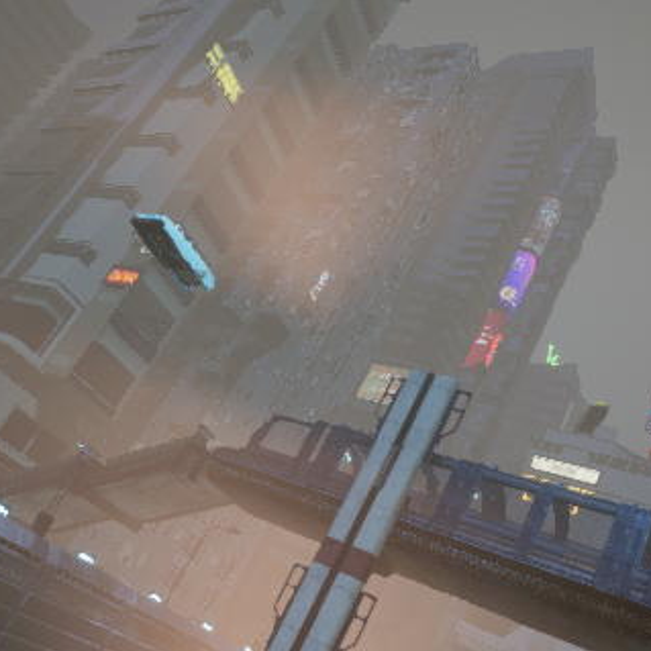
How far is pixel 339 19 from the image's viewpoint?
67.4 meters

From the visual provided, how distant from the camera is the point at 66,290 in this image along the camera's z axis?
4858 centimetres

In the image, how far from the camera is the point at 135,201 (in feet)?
175

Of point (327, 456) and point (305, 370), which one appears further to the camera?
point (305, 370)

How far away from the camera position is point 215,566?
5803 cm

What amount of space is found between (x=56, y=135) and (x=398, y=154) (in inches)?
1429

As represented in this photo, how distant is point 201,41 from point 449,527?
181 feet

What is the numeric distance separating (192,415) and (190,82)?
3043 cm

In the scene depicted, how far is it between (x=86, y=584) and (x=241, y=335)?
1581 inches

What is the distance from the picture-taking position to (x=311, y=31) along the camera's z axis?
2524 inches

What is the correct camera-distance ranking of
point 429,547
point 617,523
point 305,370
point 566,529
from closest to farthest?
point 617,523
point 429,547
point 566,529
point 305,370

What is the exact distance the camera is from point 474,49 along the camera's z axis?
85.3 m

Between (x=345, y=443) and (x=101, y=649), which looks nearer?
(x=345, y=443)

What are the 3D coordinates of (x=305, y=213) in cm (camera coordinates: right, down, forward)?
(-242, -1173, 7438)

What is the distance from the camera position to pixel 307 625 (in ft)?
71.7

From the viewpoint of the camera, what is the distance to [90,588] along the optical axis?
97.5ft

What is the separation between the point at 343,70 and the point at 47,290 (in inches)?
1463

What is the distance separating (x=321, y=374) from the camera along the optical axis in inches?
2701

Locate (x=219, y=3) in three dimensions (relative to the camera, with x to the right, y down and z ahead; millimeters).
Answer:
(-10564, -30711, 68882)

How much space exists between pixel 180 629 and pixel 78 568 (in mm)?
9145

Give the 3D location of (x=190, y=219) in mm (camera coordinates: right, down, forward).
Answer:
(-11047, -8197, 54489)

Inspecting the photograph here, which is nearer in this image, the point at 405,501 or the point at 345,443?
the point at 405,501

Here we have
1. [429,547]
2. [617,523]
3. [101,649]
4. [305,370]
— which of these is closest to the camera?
[617,523]
